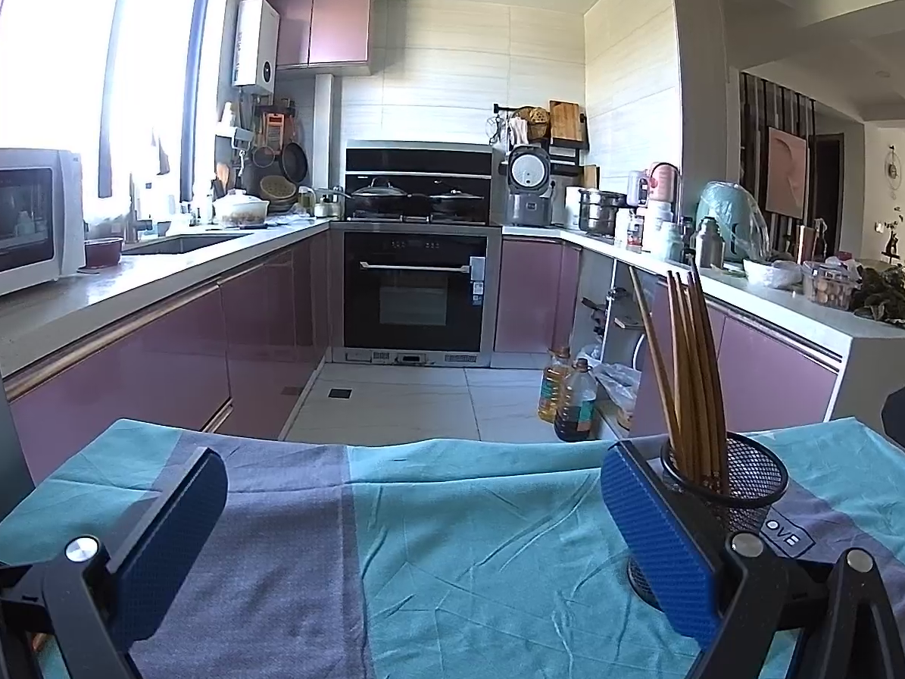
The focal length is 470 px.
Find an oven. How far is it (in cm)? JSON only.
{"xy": [418, 287], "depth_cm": 239.2}
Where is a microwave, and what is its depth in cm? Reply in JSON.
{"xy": [31, 204], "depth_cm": 57.0}
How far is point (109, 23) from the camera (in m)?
1.163
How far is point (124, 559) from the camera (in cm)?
6.4
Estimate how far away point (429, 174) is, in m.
2.525
